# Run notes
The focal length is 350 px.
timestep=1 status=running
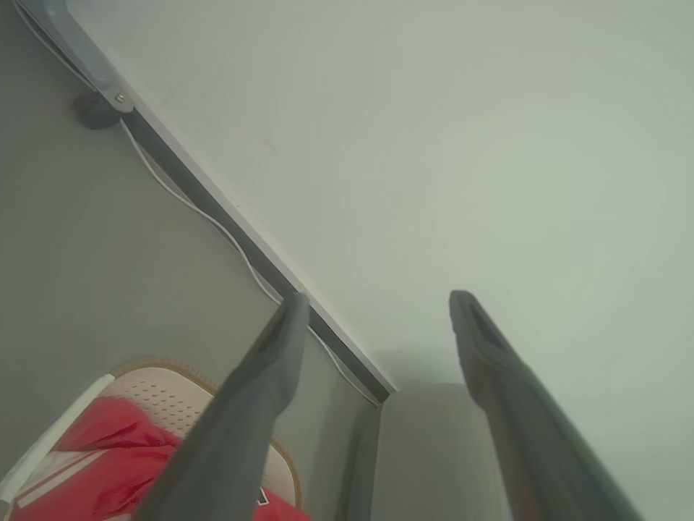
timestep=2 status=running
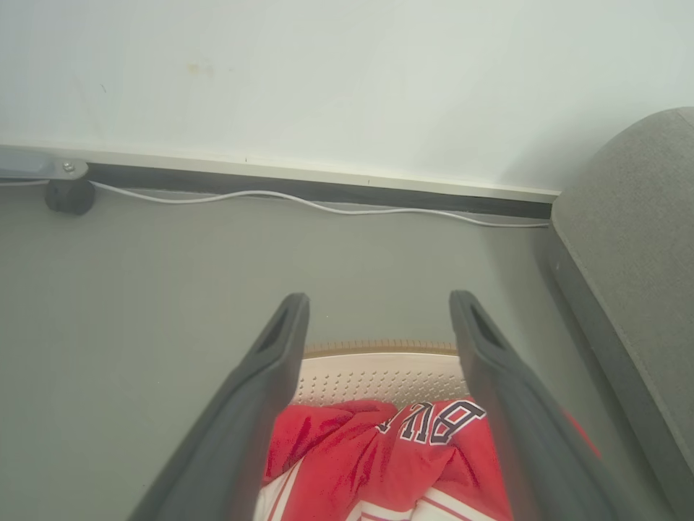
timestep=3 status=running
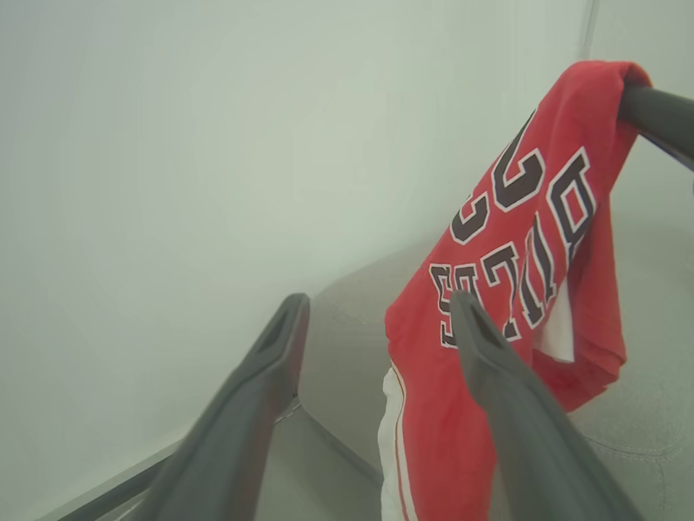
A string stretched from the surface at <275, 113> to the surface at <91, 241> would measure 33 centimetres.
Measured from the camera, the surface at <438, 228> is 108 centimetres away.
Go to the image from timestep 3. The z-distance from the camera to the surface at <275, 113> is 61 centimetres.
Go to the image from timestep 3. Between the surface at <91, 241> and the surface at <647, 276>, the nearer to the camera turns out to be the surface at <91, 241>.
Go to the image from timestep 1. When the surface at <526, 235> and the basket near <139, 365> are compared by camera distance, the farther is the surface at <526, 235>.
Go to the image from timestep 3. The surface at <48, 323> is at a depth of 49 centimetres.
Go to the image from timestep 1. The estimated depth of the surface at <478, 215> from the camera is 64 centimetres.
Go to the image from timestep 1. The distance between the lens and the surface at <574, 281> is 66 centimetres.
